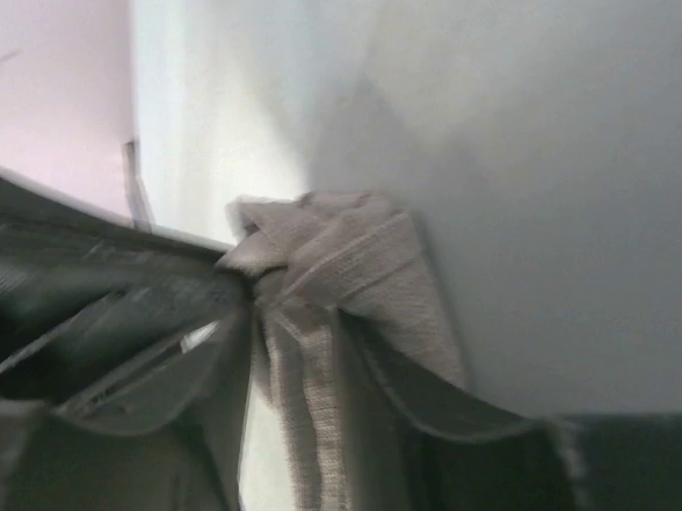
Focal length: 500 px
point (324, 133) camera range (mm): 155
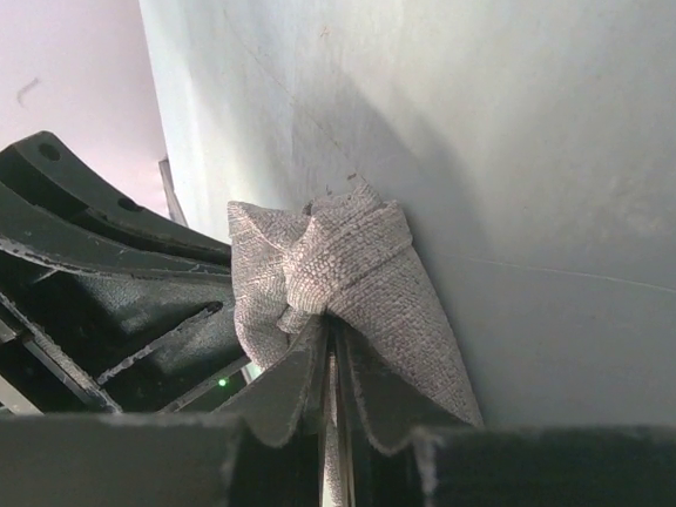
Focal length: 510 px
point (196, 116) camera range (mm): 328
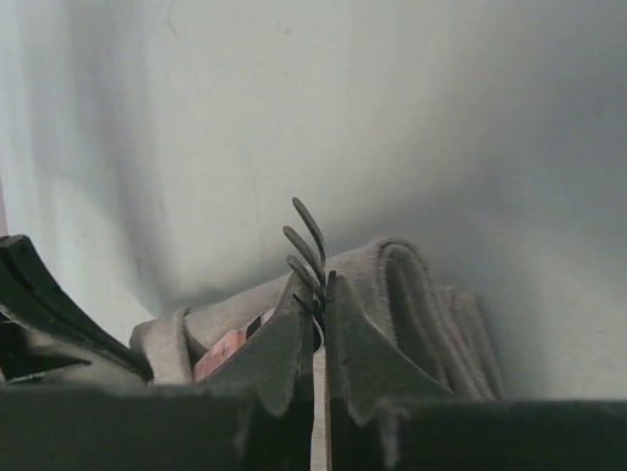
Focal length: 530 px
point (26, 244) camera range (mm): 339
